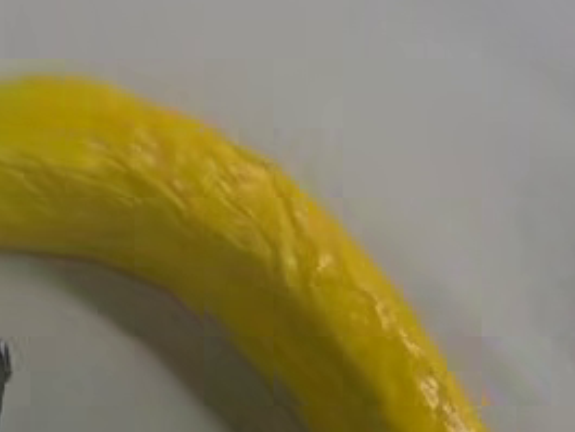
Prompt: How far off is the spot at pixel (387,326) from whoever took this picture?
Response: about 5.4 inches

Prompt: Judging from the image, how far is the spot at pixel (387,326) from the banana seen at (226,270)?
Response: about 1.1 inches

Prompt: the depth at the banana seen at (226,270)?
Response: about 5.6 inches

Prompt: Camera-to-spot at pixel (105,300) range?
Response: about 5.8 inches

